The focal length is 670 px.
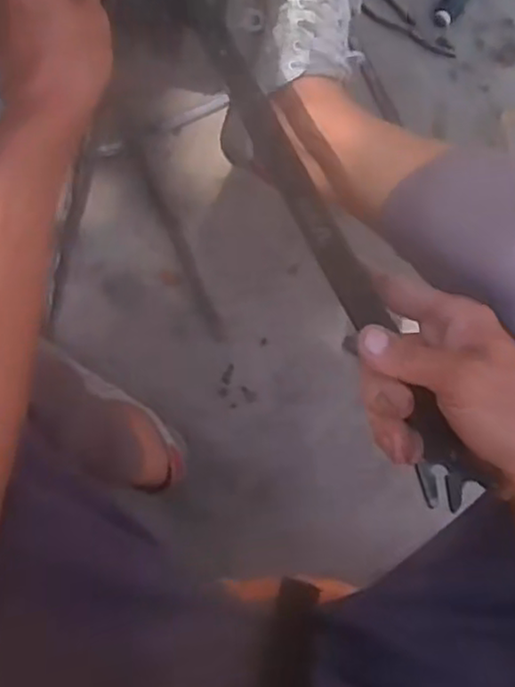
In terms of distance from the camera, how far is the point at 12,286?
35.6 cm

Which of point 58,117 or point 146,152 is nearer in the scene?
point 58,117

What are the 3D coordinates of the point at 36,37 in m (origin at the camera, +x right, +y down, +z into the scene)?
(-0.128, -0.178, 0.375)

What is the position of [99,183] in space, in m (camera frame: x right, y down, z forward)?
(-0.194, -0.198, 0.815)

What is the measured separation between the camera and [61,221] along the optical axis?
816 millimetres

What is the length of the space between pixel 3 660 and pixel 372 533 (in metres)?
0.492

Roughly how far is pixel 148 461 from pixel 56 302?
0.236 m

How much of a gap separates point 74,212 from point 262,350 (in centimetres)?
28.6

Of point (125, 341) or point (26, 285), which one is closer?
point (26, 285)

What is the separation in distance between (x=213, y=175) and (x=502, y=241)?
1.658ft

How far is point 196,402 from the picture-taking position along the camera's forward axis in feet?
2.726

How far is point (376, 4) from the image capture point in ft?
2.856

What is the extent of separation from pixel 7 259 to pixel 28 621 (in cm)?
19.9

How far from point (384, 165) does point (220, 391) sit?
0.413 meters

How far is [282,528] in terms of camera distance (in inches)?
31.54

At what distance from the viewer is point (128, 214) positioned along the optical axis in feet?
2.692

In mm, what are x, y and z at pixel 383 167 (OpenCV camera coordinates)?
(96, -135, 495)

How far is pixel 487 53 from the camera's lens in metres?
0.875

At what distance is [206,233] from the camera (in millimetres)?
840

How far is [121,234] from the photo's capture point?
0.820 meters
